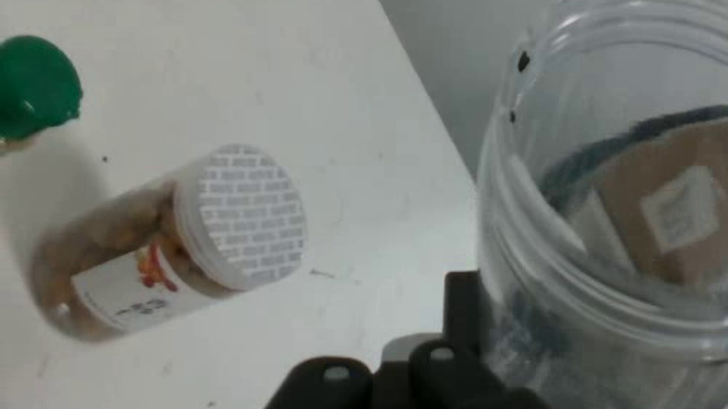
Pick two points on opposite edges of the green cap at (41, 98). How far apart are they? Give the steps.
Physical size ≈ 3.6 cm
Edges: (41, 38), (41, 131)
Apparent size = 131 − 38 = 93 px
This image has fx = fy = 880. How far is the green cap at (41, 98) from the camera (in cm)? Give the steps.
Depth = focal length × physical size / apparent size = 880 × 3.6 / 93 = 34.1 cm
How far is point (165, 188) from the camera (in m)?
0.384
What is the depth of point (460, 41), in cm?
110.1
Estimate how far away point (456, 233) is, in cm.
76.8
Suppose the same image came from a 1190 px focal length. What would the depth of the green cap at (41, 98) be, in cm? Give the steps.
Depth = focal length × physical size / apparent size = 1190 × 3.6 / 93 = 46.1 cm
